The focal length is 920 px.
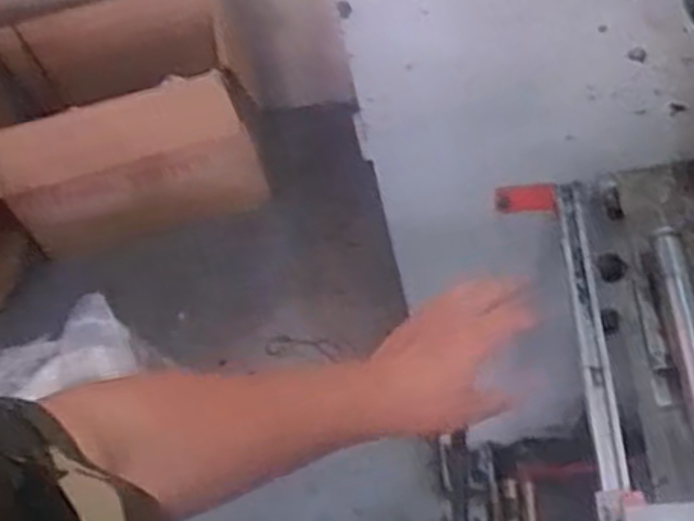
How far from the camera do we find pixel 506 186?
3.211 feet

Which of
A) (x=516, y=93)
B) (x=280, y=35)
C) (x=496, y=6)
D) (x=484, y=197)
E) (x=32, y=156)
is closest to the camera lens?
(x=496, y=6)

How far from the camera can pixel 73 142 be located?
67.86 inches

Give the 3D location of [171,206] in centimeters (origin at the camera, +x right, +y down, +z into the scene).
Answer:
(-36.3, -11.2, 189.5)

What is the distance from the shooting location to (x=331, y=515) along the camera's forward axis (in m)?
1.538

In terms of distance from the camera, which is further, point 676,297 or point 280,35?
point 280,35

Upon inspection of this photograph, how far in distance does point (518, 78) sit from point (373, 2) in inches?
6.34

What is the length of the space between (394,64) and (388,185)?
0.167 metres

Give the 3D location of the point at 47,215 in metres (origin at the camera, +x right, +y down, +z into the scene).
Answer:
(-0.599, -0.090, 1.839)

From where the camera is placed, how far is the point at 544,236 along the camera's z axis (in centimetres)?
102.0

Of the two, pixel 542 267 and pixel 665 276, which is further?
pixel 542 267

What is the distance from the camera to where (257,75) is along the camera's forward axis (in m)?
2.191

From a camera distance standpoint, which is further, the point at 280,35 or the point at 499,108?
the point at 280,35

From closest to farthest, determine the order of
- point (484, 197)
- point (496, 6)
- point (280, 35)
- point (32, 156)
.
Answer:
point (496, 6), point (484, 197), point (32, 156), point (280, 35)

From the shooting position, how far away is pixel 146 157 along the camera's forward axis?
1.788m

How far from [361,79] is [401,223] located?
210 millimetres

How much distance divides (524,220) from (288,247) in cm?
94.2

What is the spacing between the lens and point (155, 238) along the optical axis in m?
1.936

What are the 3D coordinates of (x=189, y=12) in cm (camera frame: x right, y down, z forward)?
(-31.6, -49.7, 183.4)

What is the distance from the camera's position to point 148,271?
187.2cm

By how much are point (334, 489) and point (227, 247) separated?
60.6cm

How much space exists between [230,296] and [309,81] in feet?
2.119

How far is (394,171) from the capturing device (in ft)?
3.203
